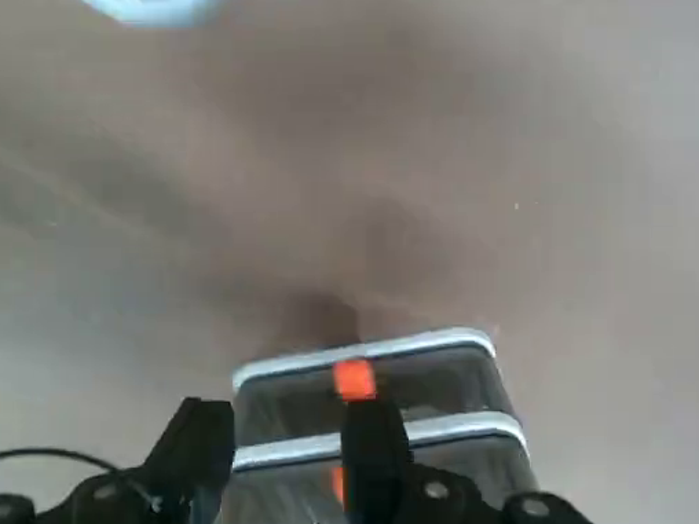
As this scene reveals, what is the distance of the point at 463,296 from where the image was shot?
0.800 feet

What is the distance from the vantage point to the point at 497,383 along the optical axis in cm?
23.8

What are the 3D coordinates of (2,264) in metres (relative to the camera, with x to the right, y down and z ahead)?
(-0.153, 0.001, 0.226)

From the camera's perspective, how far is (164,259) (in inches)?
8.92

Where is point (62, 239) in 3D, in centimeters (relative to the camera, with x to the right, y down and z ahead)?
(-12.2, -0.9, 21.9)

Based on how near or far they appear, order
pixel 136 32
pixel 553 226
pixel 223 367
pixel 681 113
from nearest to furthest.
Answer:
pixel 136 32 < pixel 681 113 < pixel 553 226 < pixel 223 367

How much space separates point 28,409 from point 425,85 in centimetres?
26.7

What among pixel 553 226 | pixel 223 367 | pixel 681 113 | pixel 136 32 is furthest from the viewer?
pixel 223 367

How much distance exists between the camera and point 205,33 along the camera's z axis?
17.2 cm

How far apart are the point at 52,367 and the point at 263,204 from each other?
0.151 metres

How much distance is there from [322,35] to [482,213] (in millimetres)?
94

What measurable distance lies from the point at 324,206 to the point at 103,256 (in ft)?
0.324

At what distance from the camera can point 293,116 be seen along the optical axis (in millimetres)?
191

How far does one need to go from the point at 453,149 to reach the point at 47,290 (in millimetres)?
188

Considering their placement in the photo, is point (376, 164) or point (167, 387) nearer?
point (376, 164)

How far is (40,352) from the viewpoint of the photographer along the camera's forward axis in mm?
258

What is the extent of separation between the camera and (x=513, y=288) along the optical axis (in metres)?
0.242

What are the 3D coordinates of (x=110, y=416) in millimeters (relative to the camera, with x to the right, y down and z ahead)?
(-133, 85, 289)

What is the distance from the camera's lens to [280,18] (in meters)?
0.171

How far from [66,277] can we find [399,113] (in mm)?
161

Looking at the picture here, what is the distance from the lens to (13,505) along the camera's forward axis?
9.0cm

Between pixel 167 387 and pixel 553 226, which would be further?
pixel 167 387

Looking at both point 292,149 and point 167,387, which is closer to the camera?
point 292,149
